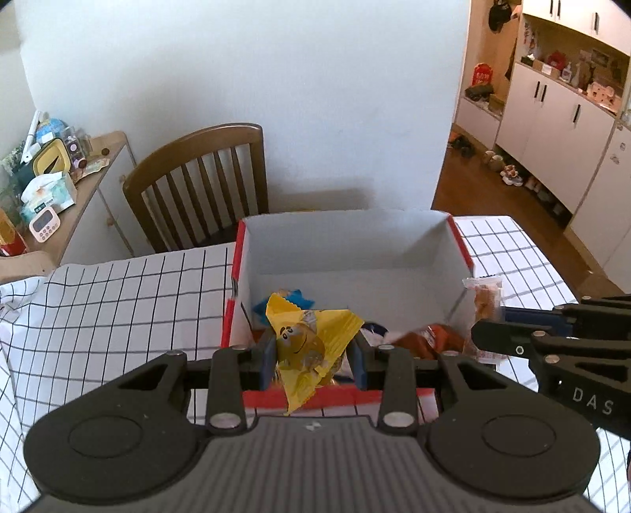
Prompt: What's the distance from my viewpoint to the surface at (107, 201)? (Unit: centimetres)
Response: 68 centimetres or so.

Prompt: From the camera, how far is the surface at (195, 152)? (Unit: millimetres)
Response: It's 764 millimetres away.

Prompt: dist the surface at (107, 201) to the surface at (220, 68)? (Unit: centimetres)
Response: 53 centimetres

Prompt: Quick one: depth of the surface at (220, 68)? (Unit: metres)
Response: Maybe 0.76 metres.

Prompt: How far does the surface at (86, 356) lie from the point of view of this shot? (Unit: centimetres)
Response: 34 centimetres from the camera.

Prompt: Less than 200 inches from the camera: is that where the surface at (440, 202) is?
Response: Yes.

